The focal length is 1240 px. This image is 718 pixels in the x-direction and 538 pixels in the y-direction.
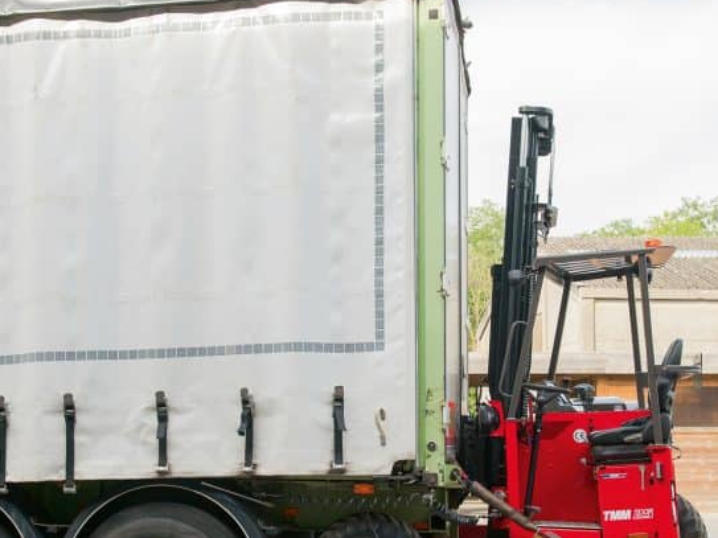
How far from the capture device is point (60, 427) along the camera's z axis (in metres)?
7.36

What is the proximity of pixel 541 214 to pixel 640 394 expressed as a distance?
1.52 meters

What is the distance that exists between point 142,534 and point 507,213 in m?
3.36

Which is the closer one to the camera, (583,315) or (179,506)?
(179,506)

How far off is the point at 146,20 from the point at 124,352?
2.03 meters

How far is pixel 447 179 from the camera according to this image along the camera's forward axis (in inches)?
301

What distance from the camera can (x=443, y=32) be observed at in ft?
24.6

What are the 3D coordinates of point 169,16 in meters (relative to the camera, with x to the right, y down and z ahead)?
(-1.15, -1.53, 7.66)

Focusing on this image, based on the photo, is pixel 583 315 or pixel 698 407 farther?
pixel 583 315

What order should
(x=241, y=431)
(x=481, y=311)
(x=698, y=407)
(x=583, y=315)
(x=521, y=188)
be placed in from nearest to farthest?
1. (x=241, y=431)
2. (x=521, y=188)
3. (x=698, y=407)
4. (x=583, y=315)
5. (x=481, y=311)

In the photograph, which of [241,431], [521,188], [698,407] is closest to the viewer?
[241,431]

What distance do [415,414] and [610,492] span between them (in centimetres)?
135

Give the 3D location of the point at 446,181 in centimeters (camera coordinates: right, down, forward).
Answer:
(53, -53, 756)

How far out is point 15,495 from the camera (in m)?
7.62

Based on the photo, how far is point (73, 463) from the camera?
7.32 metres

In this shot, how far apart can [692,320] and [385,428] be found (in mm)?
28345

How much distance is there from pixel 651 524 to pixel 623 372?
51.0 feet

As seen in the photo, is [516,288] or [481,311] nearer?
[516,288]

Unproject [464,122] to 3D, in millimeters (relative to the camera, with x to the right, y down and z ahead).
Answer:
(772, -1067, 9107)

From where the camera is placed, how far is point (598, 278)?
8.44 metres

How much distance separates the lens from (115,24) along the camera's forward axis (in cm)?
769

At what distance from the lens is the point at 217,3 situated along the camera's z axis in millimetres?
7650

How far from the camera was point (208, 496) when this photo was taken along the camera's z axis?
285 inches
